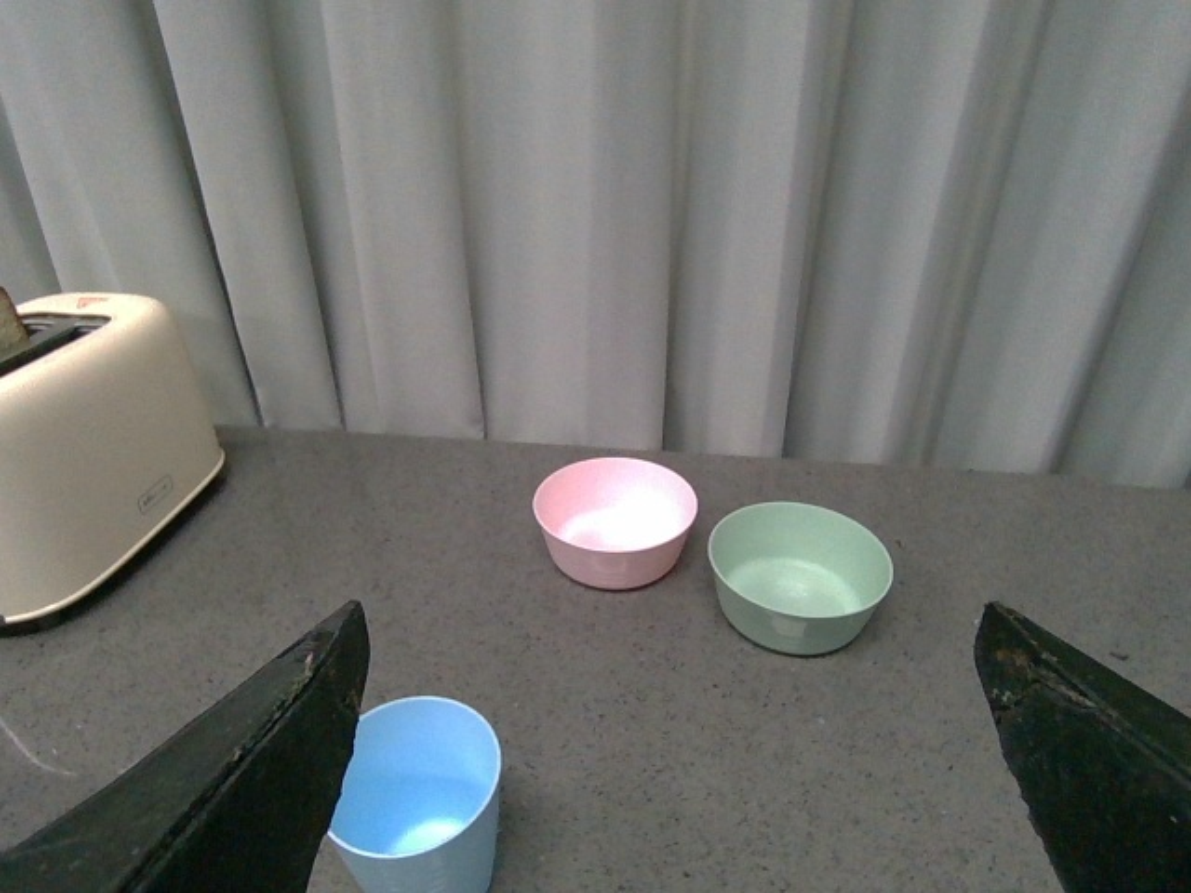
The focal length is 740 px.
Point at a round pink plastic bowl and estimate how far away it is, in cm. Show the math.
Pixel: (615, 516)
Edges: (540, 523), (691, 523)
Size in the image = 691 − 540 = 151 px
True size ≈ 11.1 cm
Distance = focal length × true size ÷ size in the image = 740 × 11.1 ÷ 151 = 54.4 cm
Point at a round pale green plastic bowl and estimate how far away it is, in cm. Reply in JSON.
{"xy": [804, 575], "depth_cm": 52.9}
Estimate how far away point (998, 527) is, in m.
0.590
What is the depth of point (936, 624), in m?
0.493
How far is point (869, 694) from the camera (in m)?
0.441
